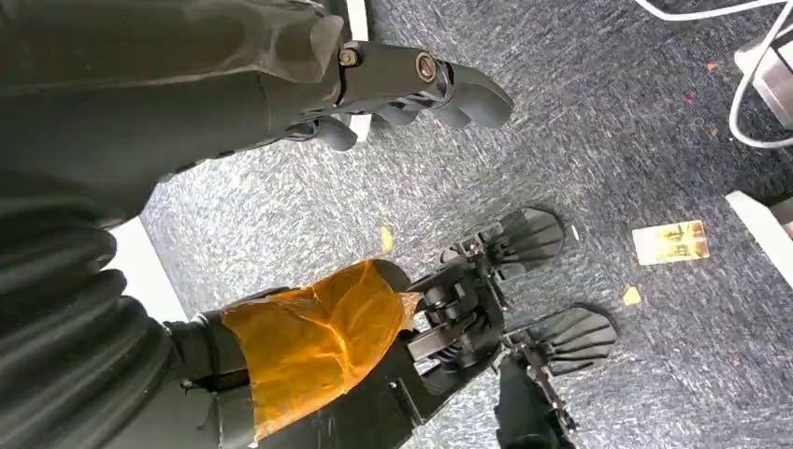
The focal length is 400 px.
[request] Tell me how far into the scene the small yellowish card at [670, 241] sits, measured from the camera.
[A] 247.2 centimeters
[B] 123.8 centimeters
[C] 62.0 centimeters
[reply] [C] 62.0 centimeters
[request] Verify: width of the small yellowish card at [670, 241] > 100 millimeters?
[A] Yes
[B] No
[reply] [B] No
